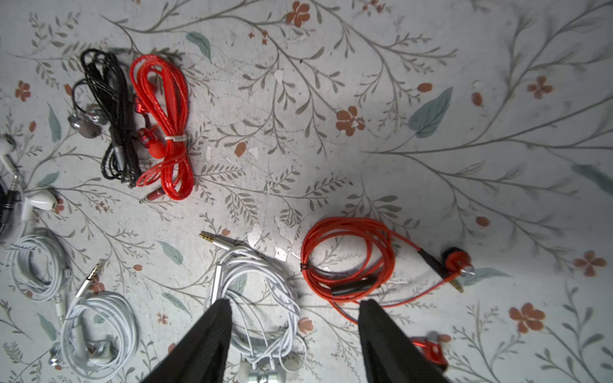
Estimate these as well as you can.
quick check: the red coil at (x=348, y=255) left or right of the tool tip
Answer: right
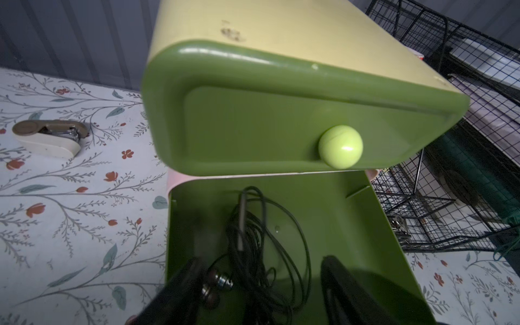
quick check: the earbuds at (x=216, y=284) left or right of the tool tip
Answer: left
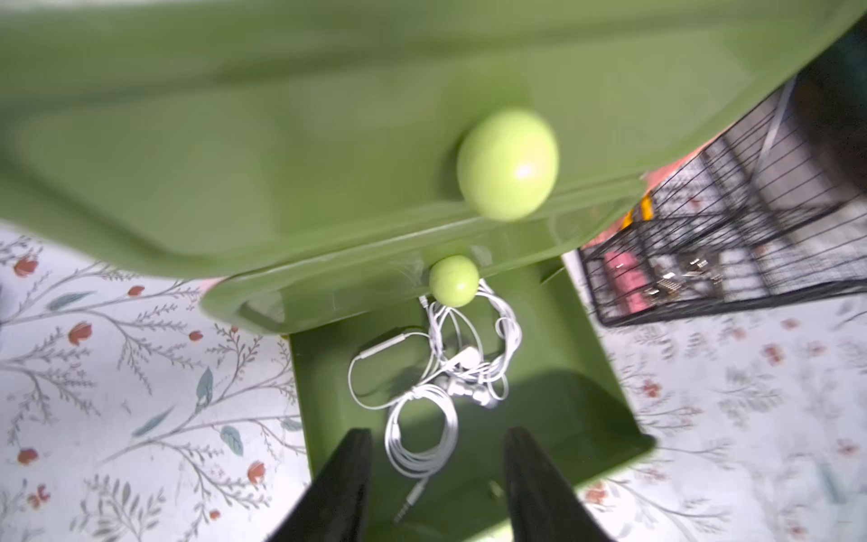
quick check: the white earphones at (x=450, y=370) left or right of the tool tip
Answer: right
